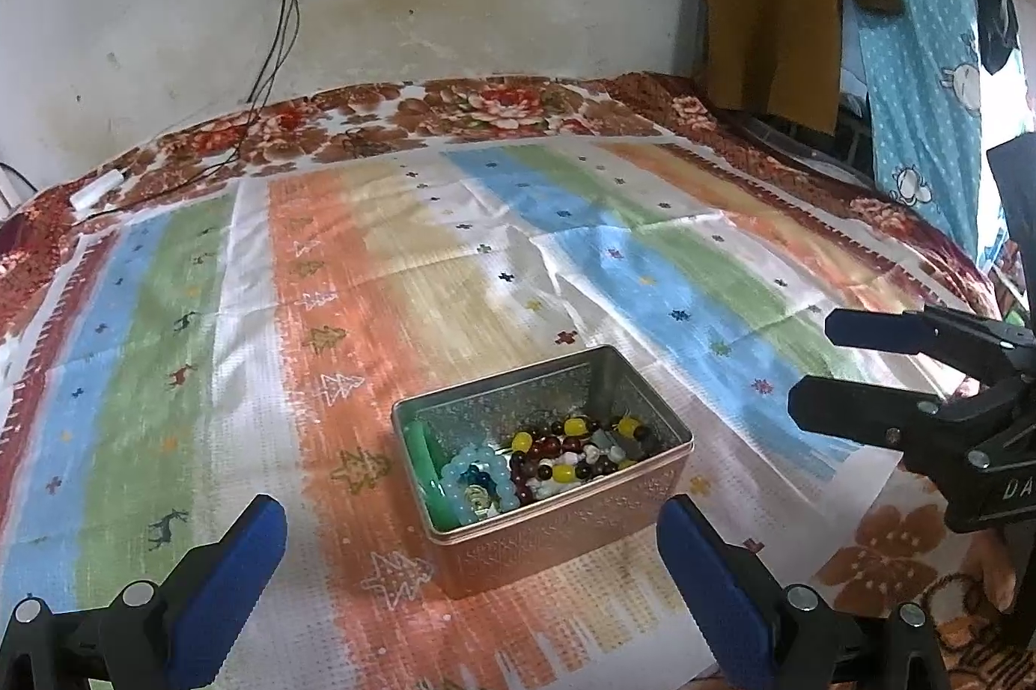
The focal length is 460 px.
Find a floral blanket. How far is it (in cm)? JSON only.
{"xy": [776, 195], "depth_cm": 71.9}
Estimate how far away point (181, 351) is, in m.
0.38
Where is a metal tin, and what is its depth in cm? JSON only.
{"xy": [501, 550], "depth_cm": 20.0}
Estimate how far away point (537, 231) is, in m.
0.53
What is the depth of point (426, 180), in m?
0.67
